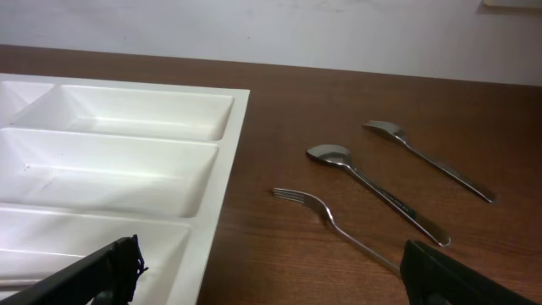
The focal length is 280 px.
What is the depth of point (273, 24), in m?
0.542
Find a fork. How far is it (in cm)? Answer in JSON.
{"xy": [388, 130], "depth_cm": 39.9}
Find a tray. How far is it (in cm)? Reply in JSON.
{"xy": [117, 147], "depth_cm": 30.8}
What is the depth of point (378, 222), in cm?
28.8
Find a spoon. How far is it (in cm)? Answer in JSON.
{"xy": [334, 155], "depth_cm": 35.4}
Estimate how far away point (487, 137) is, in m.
0.414
